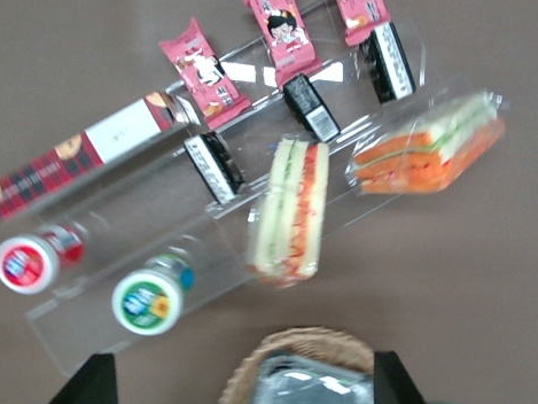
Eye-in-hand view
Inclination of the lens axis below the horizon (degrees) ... 83
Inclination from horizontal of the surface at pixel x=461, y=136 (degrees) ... 44
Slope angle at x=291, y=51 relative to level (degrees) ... 2
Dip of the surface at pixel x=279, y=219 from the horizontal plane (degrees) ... 45
